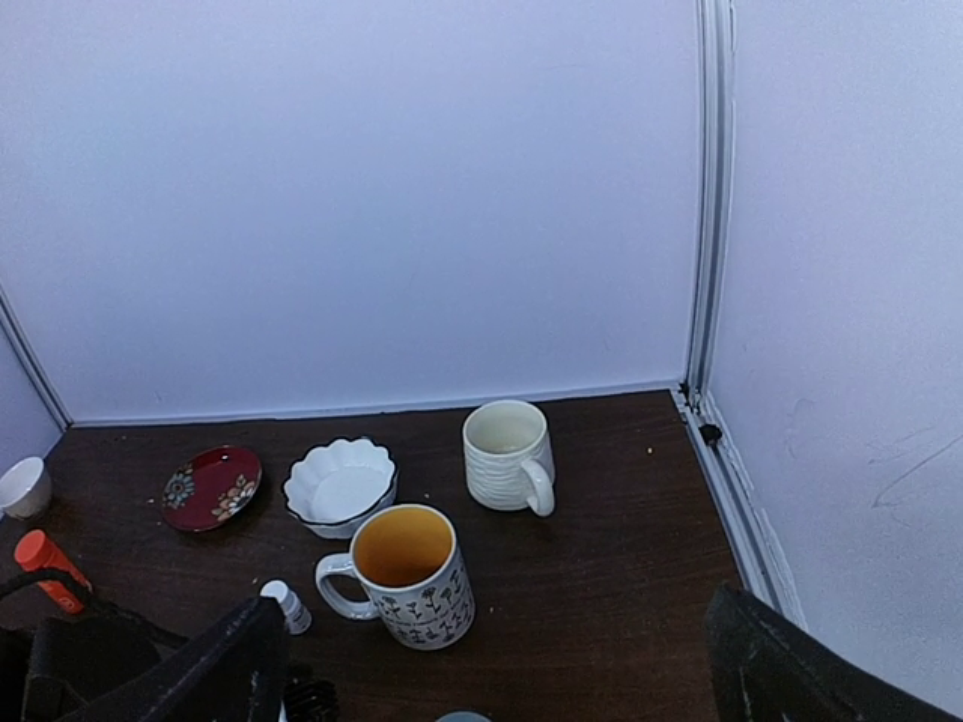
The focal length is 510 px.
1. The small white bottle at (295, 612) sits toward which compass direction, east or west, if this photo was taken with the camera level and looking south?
East.
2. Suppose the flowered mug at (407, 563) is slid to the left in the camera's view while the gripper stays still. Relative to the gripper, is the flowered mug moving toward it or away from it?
Away from it.
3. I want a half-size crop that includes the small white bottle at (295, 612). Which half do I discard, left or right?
Right.
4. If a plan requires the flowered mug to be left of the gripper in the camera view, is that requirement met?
Yes.
